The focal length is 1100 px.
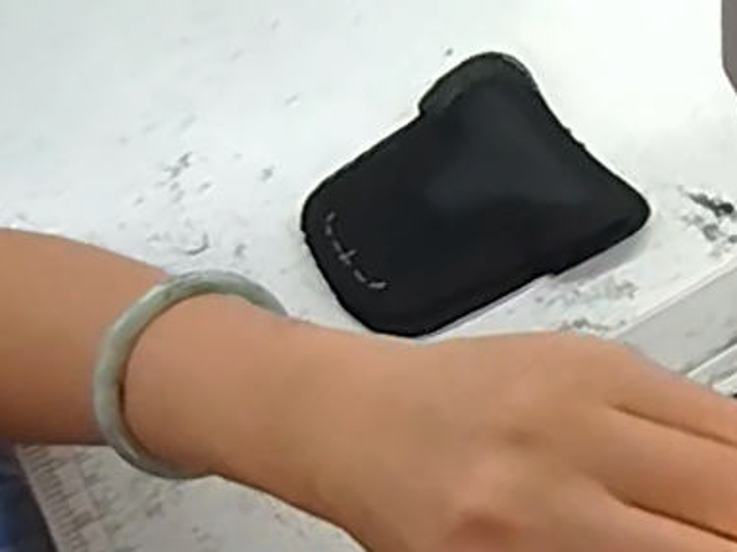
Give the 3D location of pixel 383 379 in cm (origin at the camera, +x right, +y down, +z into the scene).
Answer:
(0.4, 2.4, 25.4)

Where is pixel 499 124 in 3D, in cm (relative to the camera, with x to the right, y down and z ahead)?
(5.7, -6.6, 47.9)

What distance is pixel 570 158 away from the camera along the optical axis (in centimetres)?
46.8

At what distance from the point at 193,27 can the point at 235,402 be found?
28.4 centimetres

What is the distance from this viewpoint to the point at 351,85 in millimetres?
499

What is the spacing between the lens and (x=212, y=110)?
1.643 feet

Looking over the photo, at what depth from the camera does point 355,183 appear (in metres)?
0.48

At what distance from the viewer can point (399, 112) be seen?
19.28 inches

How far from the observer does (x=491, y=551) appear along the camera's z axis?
0.19 m

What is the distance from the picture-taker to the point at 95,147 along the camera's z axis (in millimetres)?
488

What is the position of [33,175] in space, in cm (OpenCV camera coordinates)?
(-14.2, -4.3, 48.1)

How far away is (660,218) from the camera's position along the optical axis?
46.9 centimetres

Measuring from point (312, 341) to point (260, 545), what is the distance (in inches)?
6.12

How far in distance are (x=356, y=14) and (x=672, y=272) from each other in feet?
0.62

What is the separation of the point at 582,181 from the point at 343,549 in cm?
17.9

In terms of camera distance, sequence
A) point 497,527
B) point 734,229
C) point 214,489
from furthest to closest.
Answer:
point 734,229
point 214,489
point 497,527

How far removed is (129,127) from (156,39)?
0.05 m

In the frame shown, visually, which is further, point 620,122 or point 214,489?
point 620,122

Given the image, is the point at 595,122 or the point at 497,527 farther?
the point at 595,122

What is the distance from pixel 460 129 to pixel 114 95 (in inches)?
6.14

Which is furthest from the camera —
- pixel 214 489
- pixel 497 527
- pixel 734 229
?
pixel 734 229

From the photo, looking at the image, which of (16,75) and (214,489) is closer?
(214,489)

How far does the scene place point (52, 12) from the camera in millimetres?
524
